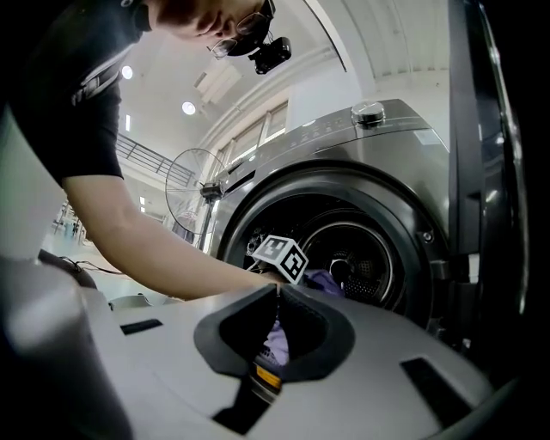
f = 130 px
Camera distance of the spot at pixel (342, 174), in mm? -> 198 mm
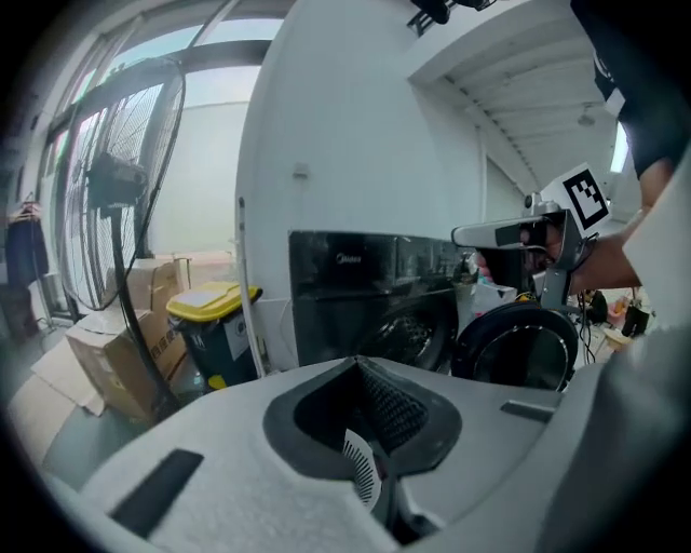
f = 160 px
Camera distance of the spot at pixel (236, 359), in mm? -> 667 mm
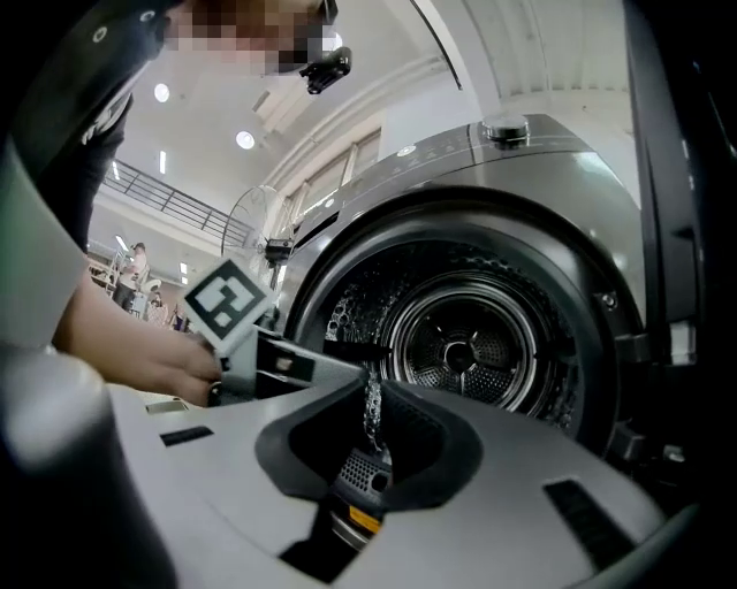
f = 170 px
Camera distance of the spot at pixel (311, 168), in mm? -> 3451 mm
